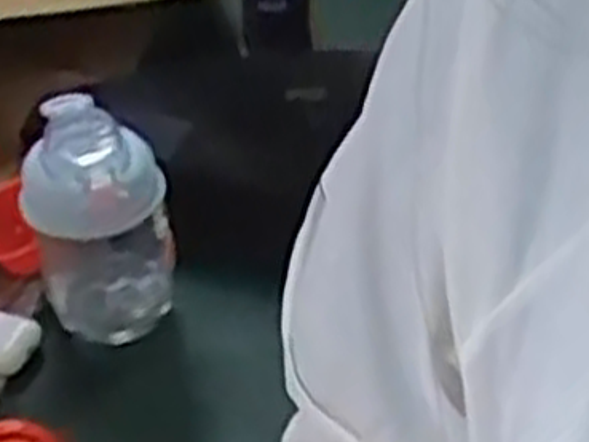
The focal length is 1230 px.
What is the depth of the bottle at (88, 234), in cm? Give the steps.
Endpoints: (61, 94), (139, 339)
True span ≈ 16.0 cm
Apparent span = √((139 − 61)² + (339 − 94)²) = 257 px
Distance from the camera = focal length × true span ÷ apparent span = 1230 × 16.0 ÷ 257 = 76.6 cm
